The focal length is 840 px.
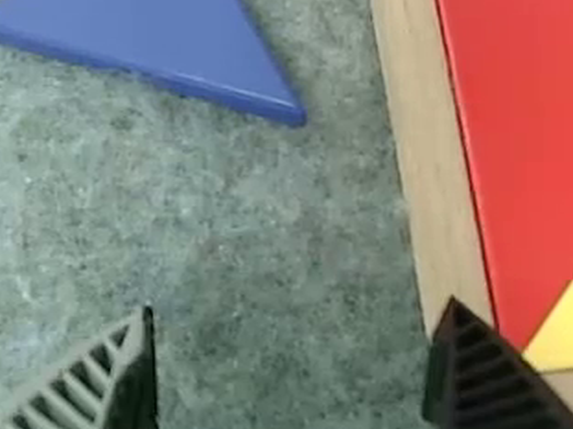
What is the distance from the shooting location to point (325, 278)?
129 mm

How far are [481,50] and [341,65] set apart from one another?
2.2 centimetres

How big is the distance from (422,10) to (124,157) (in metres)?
0.054

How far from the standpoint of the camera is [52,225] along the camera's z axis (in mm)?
128

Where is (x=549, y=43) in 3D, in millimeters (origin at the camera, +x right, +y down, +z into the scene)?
(42, -28, 139)

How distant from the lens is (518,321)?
127 mm

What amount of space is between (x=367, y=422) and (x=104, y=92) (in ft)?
0.215

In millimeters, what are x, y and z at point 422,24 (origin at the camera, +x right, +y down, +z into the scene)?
(22, -31, 137)

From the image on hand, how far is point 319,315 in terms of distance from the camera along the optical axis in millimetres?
128

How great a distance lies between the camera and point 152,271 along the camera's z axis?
0.128 m

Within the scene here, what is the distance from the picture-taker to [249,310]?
127mm

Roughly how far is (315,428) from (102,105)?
0.060m

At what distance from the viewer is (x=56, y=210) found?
129 millimetres

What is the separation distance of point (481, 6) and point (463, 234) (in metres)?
0.038

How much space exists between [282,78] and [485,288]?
0.044 meters

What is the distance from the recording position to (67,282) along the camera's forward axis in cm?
12.6

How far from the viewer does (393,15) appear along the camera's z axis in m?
0.136

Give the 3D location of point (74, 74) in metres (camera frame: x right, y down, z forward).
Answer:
(-0.034, -0.023, 0.134)
